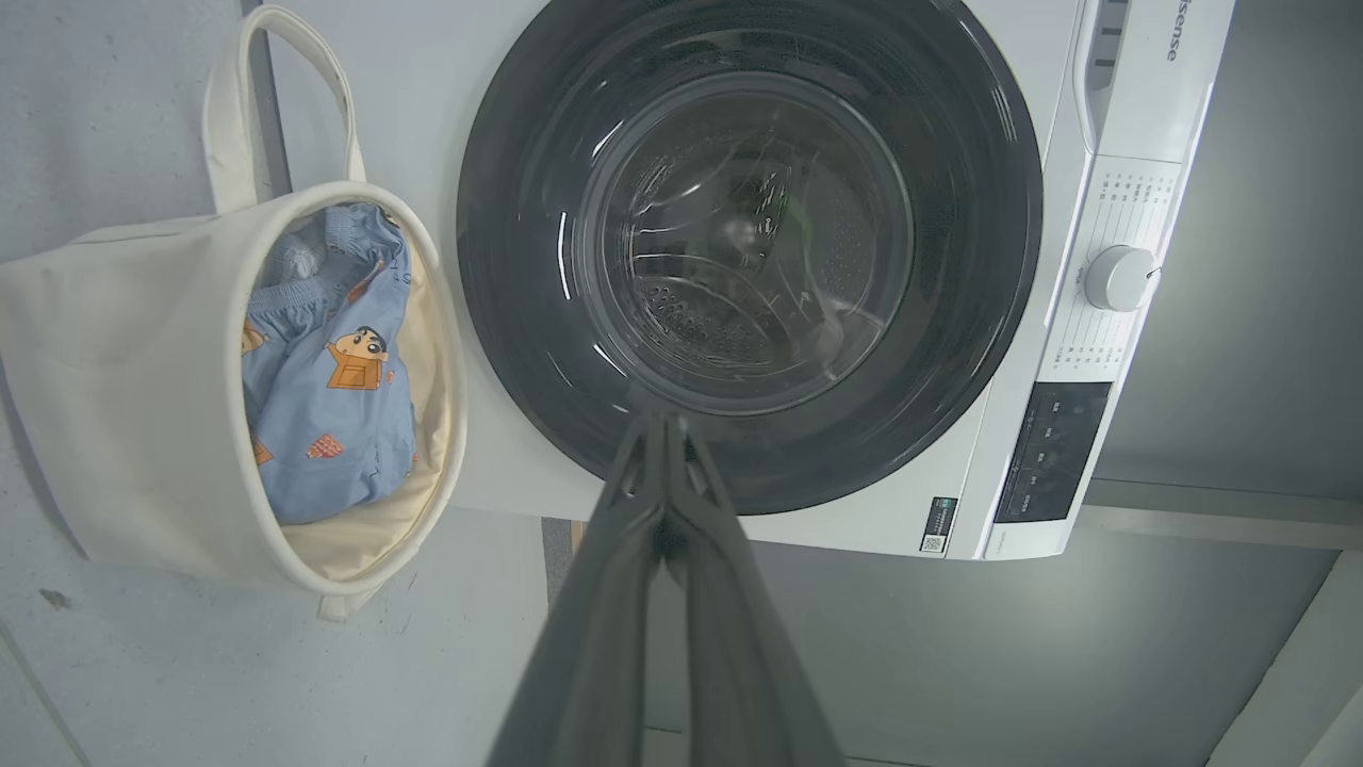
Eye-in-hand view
The control dial has a width of 6 cm.
